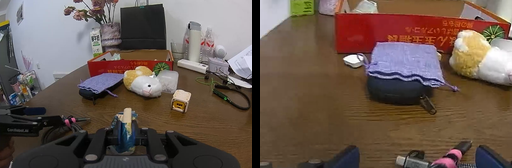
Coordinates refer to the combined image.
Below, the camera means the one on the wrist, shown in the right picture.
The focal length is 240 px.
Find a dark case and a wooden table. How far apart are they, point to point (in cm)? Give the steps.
Dark case: pixel (398, 92), depth ≈ 27.1 cm
Wooden table: pixel (292, 106), depth ≈ 25.8 cm
Gap in the image plane ≈ 12.9 cm
Depth gap = 27.1 - 25.8 = 1.3 cm
Distance = √(gap in the image plane² + depth gap²) = √(12.9² + 1.3²) = 13.0 cm
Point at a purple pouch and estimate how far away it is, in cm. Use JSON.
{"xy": [404, 63], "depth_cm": 29.6}
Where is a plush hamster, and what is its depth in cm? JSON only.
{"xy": [487, 63], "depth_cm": 33.6}
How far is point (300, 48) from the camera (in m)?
0.408
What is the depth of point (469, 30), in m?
0.391
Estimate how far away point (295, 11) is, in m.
0.611
